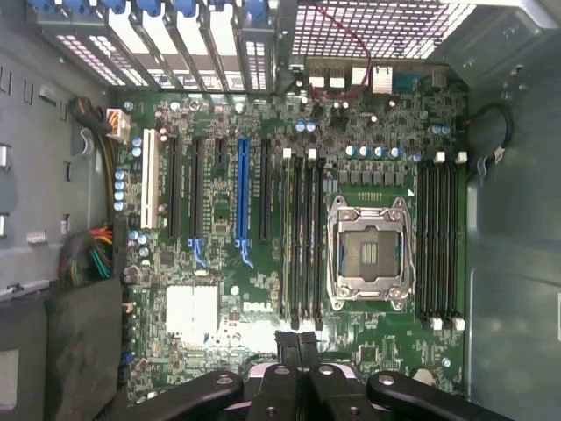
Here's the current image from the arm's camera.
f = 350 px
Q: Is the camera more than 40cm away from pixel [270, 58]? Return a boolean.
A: False
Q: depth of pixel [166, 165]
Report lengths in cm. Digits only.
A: 31.3
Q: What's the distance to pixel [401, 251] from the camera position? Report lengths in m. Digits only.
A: 0.314
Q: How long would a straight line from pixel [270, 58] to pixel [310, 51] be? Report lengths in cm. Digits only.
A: 4.8
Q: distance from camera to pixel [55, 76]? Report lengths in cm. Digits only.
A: 23.5
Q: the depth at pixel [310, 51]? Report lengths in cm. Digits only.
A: 27.5
